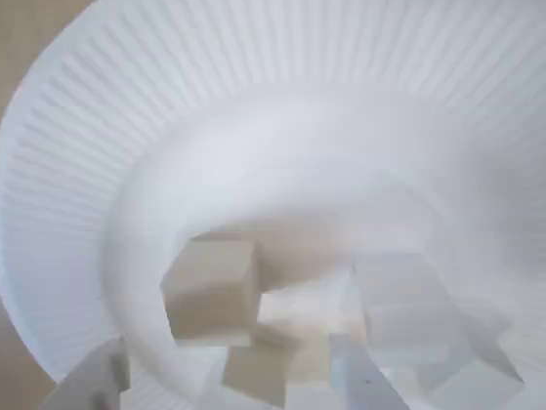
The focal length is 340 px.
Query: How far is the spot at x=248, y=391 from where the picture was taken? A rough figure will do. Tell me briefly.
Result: The depth is 10 centimeters.
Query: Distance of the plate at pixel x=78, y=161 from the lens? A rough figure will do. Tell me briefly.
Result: About 9 centimeters.
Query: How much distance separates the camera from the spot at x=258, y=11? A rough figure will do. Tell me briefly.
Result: The camera is 8 centimeters from the spot at x=258, y=11.
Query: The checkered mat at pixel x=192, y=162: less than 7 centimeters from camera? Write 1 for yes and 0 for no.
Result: This photo doesn't show any checkered mat.
